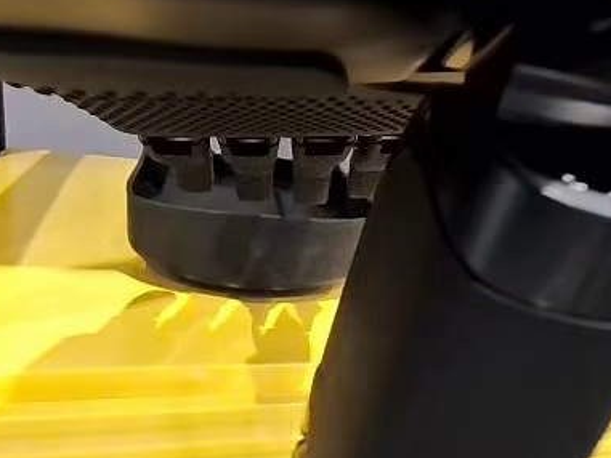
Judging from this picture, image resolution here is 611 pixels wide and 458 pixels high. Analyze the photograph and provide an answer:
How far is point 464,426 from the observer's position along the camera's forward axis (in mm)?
64

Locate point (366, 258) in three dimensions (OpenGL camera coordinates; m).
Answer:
(0.009, -0.004, -0.072)

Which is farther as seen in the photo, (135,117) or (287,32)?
(135,117)

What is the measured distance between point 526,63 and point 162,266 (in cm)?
22.1

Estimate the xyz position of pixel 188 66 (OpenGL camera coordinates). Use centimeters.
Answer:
(-1.5, 2.1, -6.3)

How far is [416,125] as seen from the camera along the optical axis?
0.218 feet

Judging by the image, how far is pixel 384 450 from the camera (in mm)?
69

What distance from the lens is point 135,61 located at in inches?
2.41

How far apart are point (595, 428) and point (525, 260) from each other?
0.089 feet

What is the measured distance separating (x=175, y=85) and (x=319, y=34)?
0.98 inches

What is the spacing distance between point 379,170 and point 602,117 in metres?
0.08

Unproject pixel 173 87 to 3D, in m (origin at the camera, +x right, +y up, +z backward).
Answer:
(-0.019, 0.021, -0.070)

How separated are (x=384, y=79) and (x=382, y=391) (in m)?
0.04

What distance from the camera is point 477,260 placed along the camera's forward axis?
0.06 meters

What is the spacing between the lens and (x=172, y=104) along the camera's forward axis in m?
0.08

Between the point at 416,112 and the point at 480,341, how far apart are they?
3.2cm

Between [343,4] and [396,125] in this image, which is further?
[396,125]

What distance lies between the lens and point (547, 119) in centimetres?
5.4

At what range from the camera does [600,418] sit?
63mm

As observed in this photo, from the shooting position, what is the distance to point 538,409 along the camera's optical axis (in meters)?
0.06
